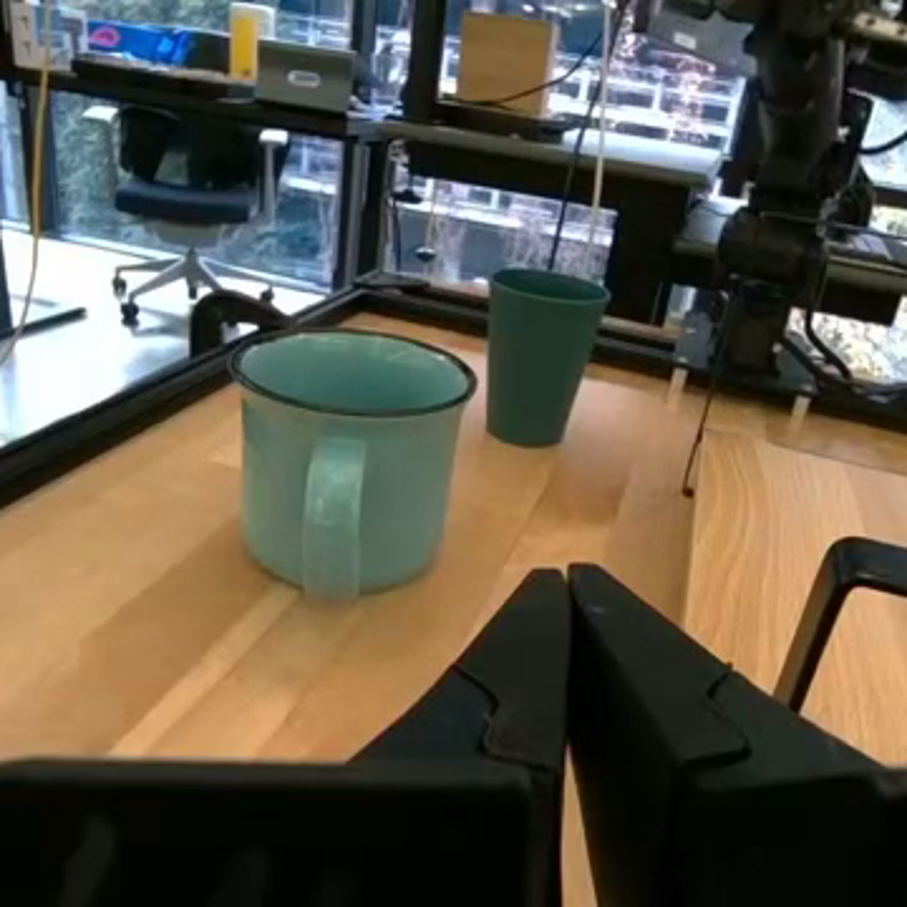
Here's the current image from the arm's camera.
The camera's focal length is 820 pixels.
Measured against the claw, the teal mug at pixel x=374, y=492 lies left.
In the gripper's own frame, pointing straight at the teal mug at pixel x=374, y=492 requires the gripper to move down.
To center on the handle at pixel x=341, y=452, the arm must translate left.
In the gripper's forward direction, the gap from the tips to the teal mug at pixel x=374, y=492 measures 9.0 inches.
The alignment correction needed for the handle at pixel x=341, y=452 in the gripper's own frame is 2.8 inches to the left and 2.1 inches down.
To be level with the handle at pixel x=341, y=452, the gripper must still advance 8.5 inches.
